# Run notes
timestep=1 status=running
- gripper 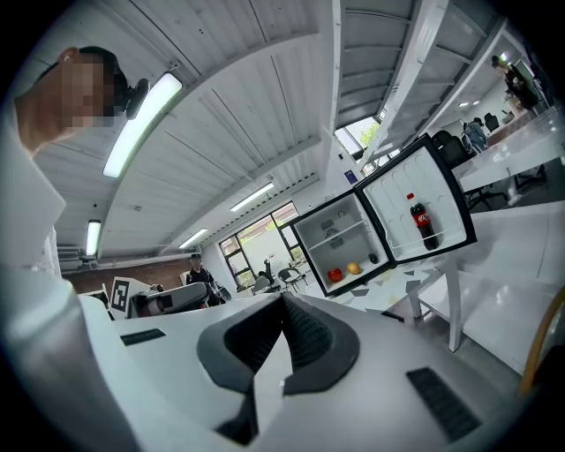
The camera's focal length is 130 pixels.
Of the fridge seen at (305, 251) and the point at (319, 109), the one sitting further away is the point at (319, 109).
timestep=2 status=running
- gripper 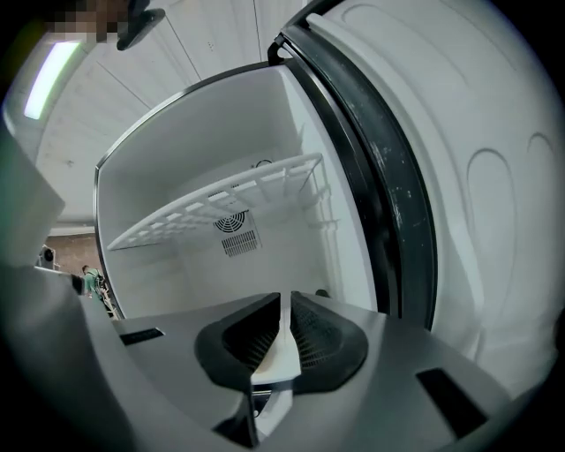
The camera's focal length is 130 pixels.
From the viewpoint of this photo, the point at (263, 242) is 1 foot away.
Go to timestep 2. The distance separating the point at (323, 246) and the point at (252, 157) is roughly 1 foot.
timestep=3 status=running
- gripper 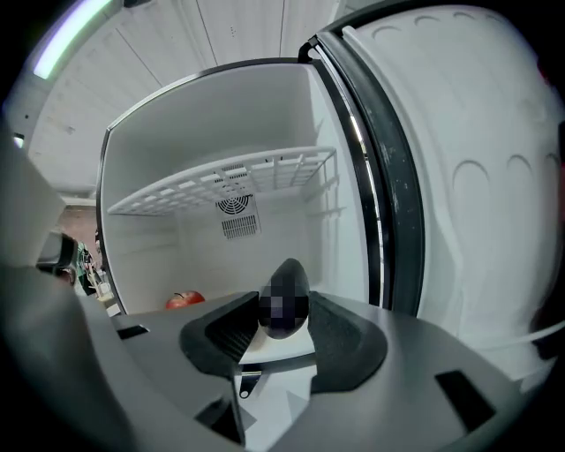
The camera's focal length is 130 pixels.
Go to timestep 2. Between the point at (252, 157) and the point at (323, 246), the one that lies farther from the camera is the point at (252, 157).
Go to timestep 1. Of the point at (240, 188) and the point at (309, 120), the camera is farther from the point at (240, 188).
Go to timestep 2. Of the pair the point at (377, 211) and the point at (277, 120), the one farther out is the point at (277, 120).
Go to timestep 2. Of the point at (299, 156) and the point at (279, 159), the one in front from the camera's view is the point at (299, 156).
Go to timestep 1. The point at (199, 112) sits 4 feet from the camera.
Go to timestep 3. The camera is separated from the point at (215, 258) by 1 foot.
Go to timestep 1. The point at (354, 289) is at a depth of 2 feet.
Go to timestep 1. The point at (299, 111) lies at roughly 6 feet from the camera.
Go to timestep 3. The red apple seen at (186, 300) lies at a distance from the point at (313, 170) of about 1 foot.
